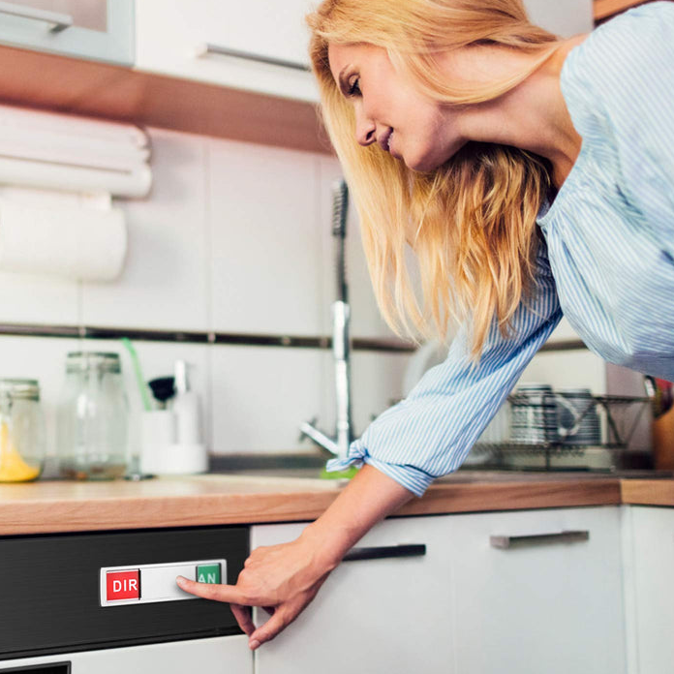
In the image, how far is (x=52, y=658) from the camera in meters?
0.97

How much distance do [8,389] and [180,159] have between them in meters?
0.53

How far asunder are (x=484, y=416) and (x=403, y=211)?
277 millimetres

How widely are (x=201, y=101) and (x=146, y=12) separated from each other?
7.8 inches

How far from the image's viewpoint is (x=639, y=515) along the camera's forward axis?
4.54 ft

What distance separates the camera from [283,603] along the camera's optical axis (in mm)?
1052

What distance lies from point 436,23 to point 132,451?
964 mm

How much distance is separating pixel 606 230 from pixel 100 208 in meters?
1.00

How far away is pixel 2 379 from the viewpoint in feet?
4.82

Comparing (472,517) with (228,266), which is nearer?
(472,517)

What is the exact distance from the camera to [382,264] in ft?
3.88

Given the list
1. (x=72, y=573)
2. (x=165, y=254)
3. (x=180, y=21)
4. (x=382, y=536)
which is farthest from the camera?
(x=165, y=254)

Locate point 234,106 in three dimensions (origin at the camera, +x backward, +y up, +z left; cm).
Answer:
(-159, 39, 17)

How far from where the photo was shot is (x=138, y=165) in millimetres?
1610

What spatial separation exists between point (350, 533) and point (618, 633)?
54cm

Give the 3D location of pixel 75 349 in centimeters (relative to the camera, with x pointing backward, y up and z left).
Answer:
(-158, -2, 43)

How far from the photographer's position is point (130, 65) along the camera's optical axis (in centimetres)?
137

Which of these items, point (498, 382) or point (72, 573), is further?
point (498, 382)

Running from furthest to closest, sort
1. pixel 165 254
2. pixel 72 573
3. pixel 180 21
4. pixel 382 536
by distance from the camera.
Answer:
pixel 165 254 > pixel 180 21 > pixel 382 536 > pixel 72 573

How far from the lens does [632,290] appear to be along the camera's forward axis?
0.83m

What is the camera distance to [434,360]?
1854mm

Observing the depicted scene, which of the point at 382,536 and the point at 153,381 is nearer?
the point at 382,536

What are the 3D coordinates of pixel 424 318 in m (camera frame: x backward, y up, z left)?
(-1.14, 0.02, -0.11)
